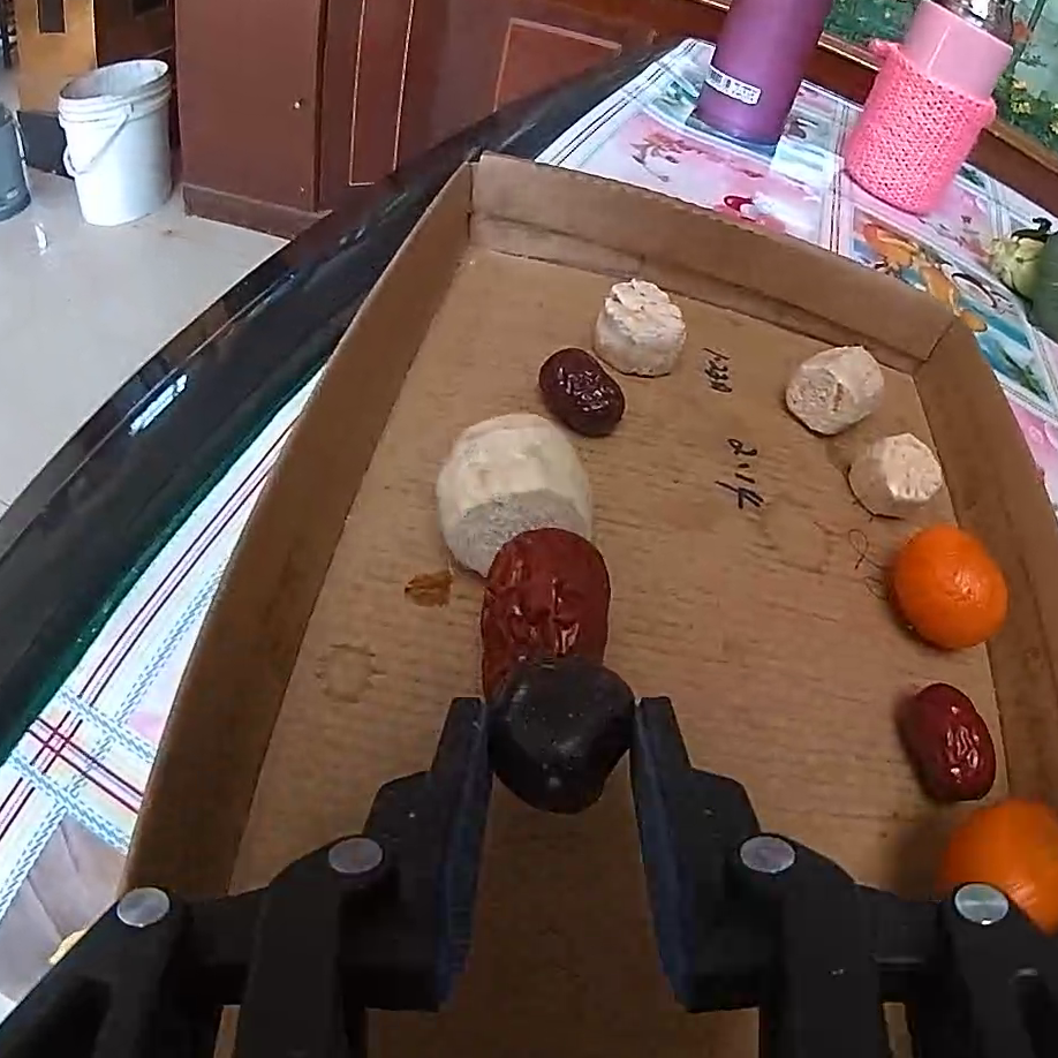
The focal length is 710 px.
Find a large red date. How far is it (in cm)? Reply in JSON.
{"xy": [545, 609], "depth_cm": 13.9}
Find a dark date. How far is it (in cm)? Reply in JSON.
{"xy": [562, 735], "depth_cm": 11.0}
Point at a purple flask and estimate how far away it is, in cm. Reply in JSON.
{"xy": [779, 45], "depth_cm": 35.9}
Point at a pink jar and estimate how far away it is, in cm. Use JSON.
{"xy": [941, 91], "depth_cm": 33.3}
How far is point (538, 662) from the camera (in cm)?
12.4
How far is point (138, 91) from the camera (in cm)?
119.0
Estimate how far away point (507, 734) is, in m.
0.11
